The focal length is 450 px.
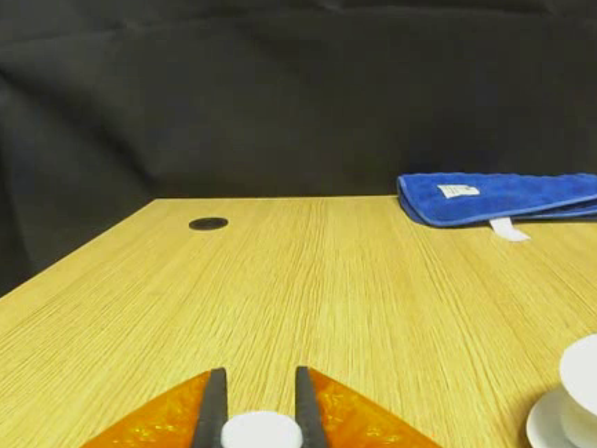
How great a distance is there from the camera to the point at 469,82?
589 mm

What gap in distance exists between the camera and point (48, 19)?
551 millimetres

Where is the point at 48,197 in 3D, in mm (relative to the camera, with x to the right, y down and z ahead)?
(-426, -45, 668)

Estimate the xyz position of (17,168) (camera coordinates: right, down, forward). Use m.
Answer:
(-0.471, -0.099, 0.628)

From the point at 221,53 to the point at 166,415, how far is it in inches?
24.26

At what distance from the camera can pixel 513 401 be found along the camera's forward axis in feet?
0.768

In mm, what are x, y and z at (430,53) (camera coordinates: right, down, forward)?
(199, -277, 579)

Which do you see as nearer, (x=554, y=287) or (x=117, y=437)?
(x=117, y=437)

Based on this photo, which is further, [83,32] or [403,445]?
[83,32]

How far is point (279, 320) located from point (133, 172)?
18.46 inches

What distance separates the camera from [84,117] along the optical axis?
2.089 ft

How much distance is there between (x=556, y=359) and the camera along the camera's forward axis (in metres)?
0.268

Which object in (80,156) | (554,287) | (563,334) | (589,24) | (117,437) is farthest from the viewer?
(80,156)

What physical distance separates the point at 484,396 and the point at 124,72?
2.219ft

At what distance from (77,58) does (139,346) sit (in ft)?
1.780

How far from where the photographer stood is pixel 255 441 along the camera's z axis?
10.7 centimetres

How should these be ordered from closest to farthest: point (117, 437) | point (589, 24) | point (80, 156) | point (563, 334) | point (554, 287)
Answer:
point (117, 437)
point (563, 334)
point (554, 287)
point (589, 24)
point (80, 156)

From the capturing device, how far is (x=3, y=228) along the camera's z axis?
62.0 centimetres

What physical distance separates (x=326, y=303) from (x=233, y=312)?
0.081 m

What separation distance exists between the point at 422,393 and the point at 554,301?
182 mm

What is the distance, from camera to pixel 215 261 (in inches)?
19.16

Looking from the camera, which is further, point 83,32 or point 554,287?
point 83,32

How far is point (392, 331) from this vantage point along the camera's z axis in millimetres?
335
